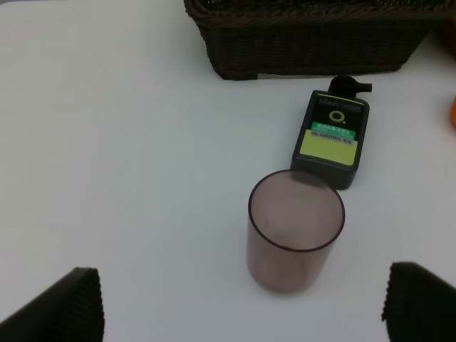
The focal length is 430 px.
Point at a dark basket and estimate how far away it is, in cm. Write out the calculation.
Position in the image: (254, 37)
Edges: (204, 39), (421, 39)
Size in pixels = 421 - 204 = 217 px
True size ≈ 24.5 cm
Depth = focal length · true size / size in pixels = 430 · 24.5 / 217 = 48.5 cm
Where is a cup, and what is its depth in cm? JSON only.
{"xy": [296, 213], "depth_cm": 36.2}
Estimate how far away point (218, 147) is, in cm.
47.4
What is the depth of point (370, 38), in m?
0.489
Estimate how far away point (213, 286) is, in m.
0.381
